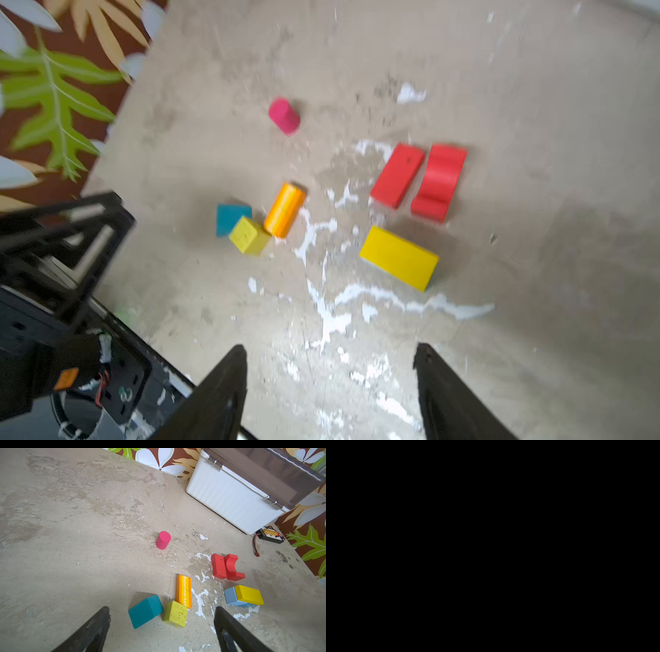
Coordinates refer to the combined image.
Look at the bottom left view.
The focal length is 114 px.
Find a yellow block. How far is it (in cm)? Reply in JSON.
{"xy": [248, 595], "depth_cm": 24.2}
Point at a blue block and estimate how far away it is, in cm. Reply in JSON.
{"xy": [231, 596], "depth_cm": 25.8}
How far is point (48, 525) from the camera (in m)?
0.220
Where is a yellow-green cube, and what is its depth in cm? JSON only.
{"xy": [174, 613], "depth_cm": 18.5}
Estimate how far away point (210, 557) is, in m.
0.326
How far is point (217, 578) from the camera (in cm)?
29.3
